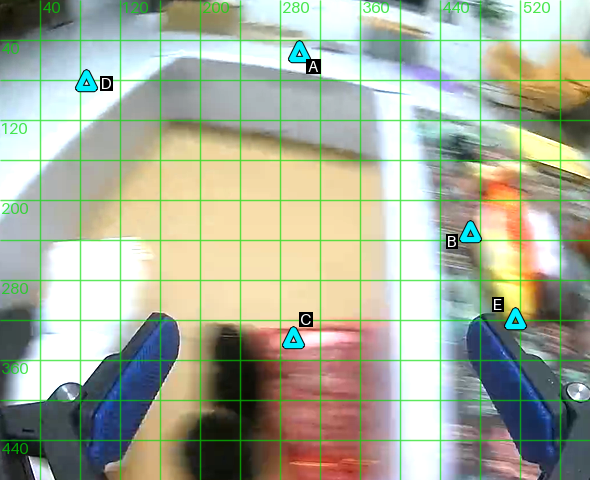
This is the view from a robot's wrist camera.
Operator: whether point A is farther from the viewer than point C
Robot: Yep.
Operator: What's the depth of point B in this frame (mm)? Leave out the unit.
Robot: 387
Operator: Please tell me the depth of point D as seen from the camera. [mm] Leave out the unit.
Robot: 1803
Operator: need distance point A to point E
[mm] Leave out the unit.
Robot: 2550
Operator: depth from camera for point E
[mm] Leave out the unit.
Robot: 286
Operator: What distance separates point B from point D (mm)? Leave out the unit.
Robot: 2314
